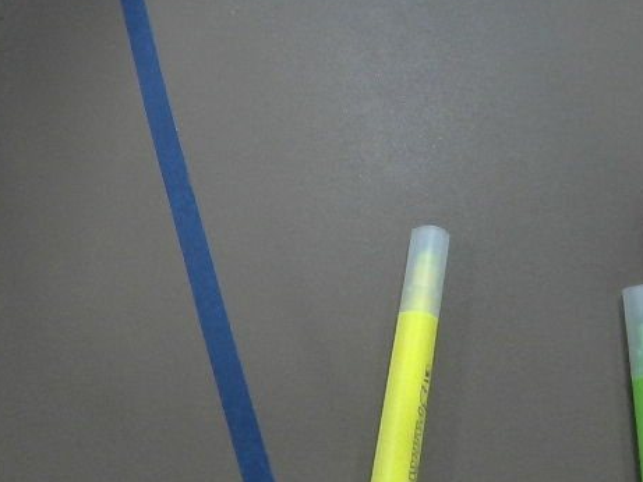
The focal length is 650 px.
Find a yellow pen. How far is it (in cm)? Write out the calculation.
Position in the image: (403, 414)
Endpoints: (388, 381), (429, 387)
Size in the image = √((429 − 388)² + (387 − 381)²) = 41 px
Physical size ≈ 1.5 cm
Distance = focal length × physical size / size in the image = 650 × 1.5 / 41 = 23.8 cm
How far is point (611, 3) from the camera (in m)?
0.324
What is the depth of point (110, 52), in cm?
28.5
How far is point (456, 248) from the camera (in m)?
0.266
